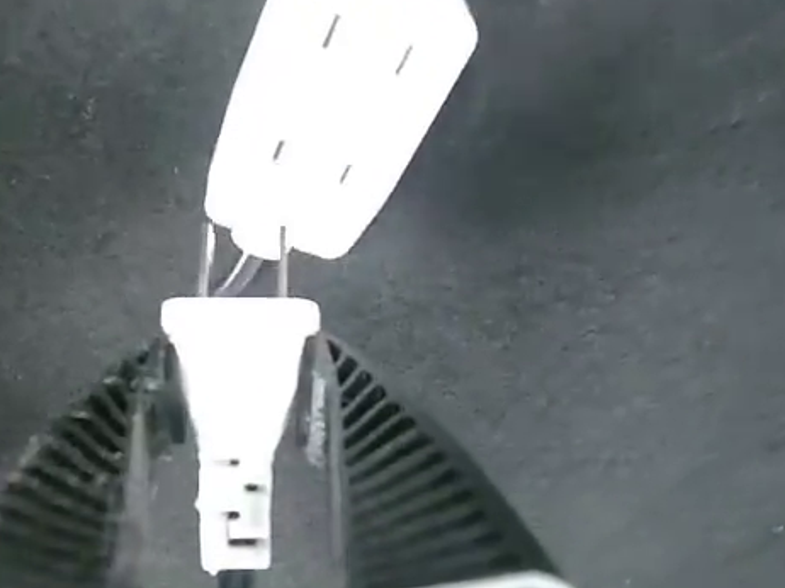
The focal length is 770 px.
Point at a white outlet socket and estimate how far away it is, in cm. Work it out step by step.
Position in the image: (364, 39)
Edge pixels: (242, 68), (417, 146)
Span in pixels = √((417 - 242)² + (146 - 68)²) = 192 px
Physical span ≈ 3.1 cm
Distance = focal length · physical span / span in pixels = 770 · 3.1 / 192 = 12.4 cm
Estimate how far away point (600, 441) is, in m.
0.198
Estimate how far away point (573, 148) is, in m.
0.148
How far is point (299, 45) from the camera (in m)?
0.119
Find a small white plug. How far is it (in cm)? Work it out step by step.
Position in the image: (238, 345)
Edge pixels: (240, 298), (240, 568)
Span in pixels = 568 - 298 = 270 px
Physical span ≈ 4.3 cm
Distance = focal length · physical span / span in pixels = 770 · 4.3 / 270 = 12.3 cm
